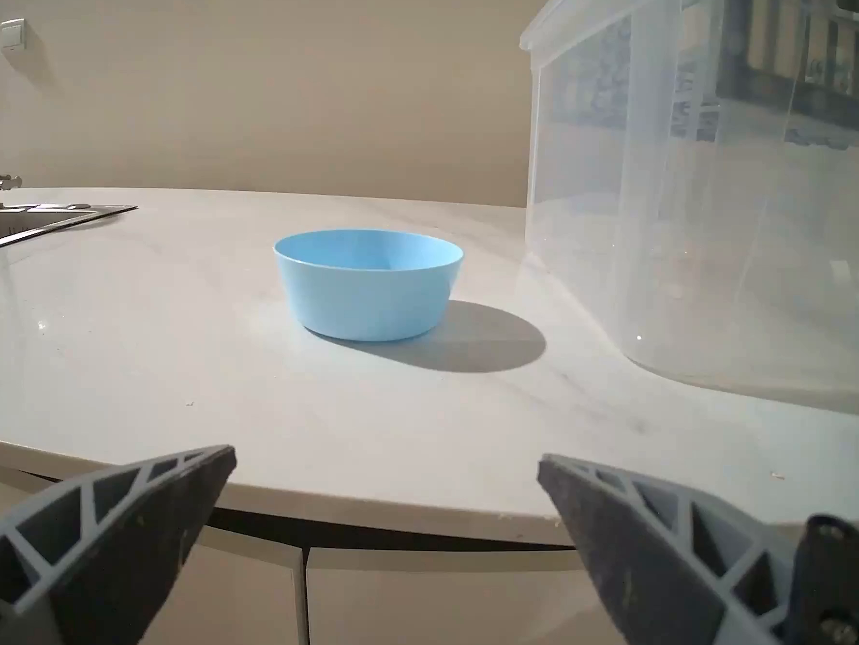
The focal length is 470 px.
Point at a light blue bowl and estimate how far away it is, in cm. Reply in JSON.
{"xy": [358, 284], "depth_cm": 24.6}
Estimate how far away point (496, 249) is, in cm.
55.0
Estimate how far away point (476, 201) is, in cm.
116.4
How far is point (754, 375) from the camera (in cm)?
23.6
